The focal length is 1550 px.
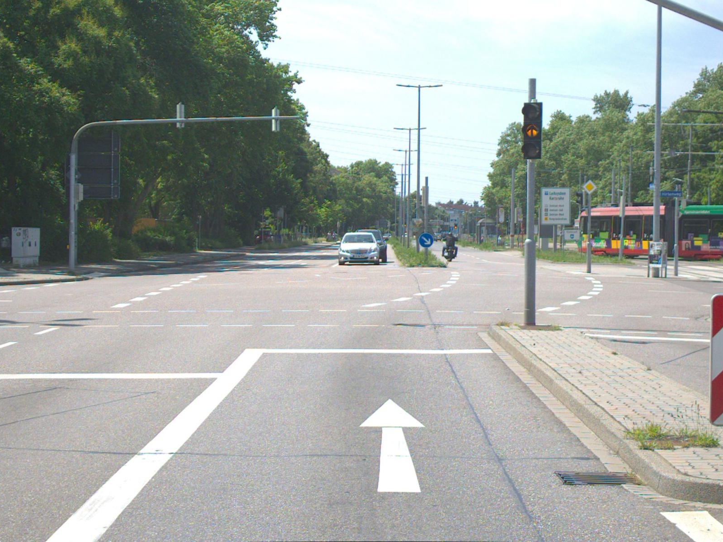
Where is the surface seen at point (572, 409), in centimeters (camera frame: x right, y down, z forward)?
(179, 117, 1313)

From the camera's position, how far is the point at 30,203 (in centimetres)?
5903

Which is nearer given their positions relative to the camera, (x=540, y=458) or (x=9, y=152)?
(x=540, y=458)

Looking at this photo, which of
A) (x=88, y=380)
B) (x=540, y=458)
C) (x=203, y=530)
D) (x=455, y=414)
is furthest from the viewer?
(x=88, y=380)

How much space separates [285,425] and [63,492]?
3261 millimetres

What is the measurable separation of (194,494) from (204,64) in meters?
57.5

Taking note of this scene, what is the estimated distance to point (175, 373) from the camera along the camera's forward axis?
16.2 metres

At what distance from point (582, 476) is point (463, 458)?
944mm

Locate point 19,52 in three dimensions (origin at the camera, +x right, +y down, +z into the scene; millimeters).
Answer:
(-12027, -7619, 54411)

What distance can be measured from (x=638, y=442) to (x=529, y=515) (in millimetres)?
2152

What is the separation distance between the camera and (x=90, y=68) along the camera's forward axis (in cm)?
5604

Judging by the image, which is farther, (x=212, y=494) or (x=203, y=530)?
(x=212, y=494)

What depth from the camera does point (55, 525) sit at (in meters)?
7.90

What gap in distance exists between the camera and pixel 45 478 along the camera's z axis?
9.47 m

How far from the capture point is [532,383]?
50.1 ft

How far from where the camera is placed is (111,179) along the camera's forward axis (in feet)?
208

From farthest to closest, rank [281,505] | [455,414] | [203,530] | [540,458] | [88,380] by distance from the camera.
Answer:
1. [88,380]
2. [455,414]
3. [540,458]
4. [281,505]
5. [203,530]

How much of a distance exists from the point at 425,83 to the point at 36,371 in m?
61.5

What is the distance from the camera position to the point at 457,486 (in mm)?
9142

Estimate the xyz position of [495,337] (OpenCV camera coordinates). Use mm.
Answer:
(1870, 911, 21521)

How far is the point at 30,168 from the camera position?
57.9 metres

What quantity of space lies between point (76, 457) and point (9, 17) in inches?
1894

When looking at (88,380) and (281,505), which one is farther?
(88,380)
